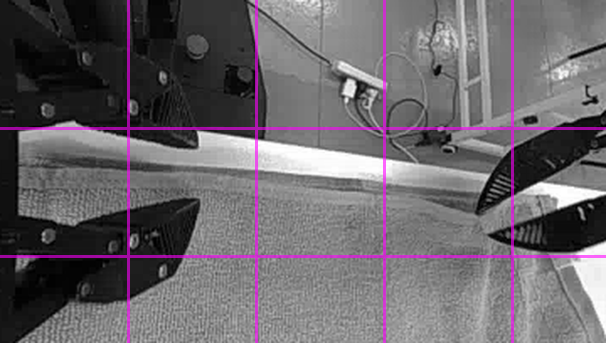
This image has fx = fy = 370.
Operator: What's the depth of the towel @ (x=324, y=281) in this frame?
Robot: Somewhere near 24.1cm.
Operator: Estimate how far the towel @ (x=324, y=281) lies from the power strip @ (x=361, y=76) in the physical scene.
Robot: approx 106.5cm
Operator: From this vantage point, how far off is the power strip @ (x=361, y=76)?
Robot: 121.4cm.
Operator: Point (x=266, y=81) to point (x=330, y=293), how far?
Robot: Roughly 99.1cm in a straight line.
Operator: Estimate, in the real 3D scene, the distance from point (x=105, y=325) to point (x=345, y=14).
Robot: About 132.7cm apart.
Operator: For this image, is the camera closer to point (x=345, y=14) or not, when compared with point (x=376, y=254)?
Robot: no
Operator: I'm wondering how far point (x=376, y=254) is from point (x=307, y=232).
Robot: 5.5cm or so.
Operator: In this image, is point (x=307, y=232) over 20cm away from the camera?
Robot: yes
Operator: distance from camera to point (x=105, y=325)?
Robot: I'd estimate 19.8cm.
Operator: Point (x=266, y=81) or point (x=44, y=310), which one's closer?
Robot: Point (x=44, y=310) is nearer.
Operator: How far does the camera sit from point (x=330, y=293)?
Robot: 24.1cm.
